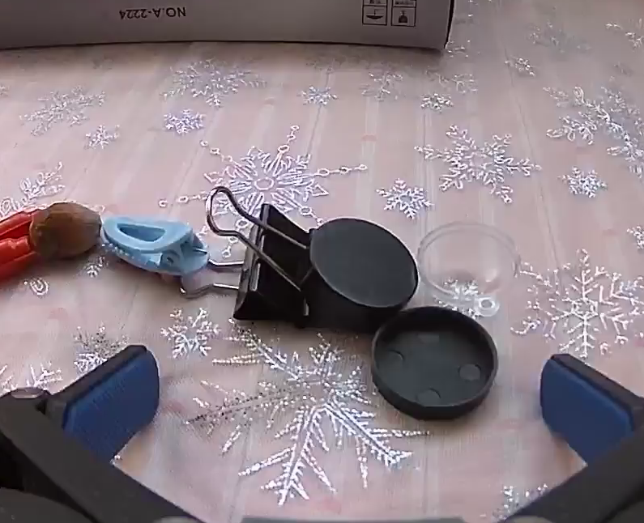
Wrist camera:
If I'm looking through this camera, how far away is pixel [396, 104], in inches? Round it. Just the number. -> 10
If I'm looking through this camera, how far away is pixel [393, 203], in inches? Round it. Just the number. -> 8
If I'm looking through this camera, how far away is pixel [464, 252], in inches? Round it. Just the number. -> 7
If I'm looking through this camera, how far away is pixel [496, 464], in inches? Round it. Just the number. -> 5
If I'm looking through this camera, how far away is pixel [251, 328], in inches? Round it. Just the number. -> 7
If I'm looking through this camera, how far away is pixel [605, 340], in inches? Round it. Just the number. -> 6
